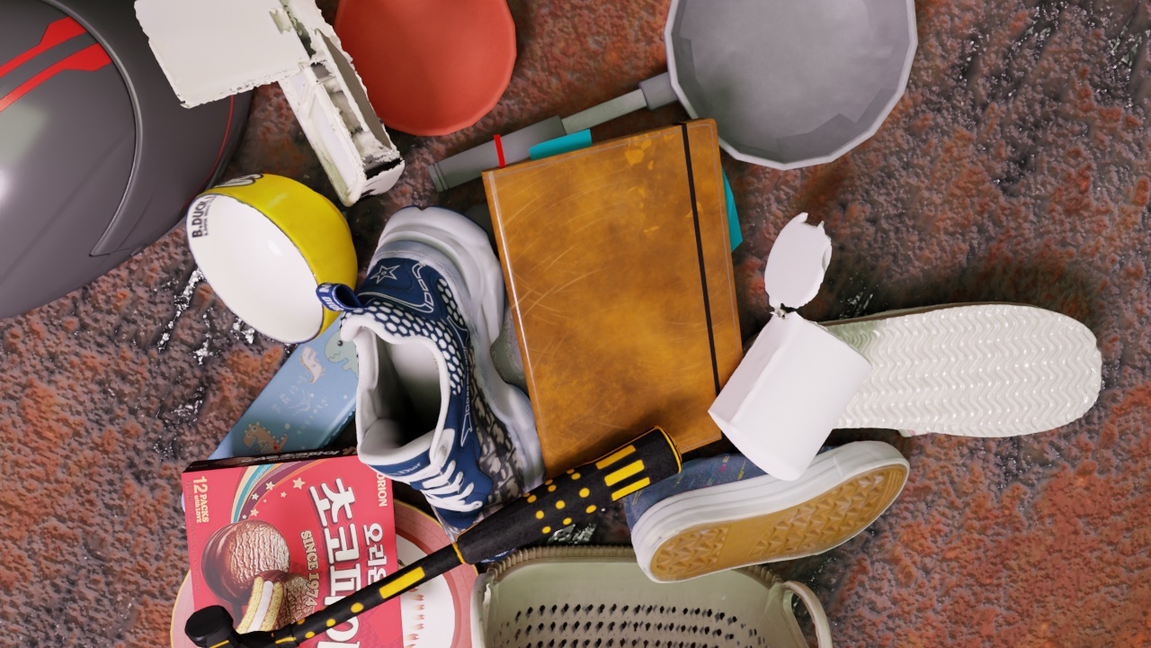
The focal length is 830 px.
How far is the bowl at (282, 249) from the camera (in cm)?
56.2
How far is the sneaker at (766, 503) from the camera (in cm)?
63.3
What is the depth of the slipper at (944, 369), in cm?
63.4
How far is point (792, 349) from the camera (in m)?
0.525
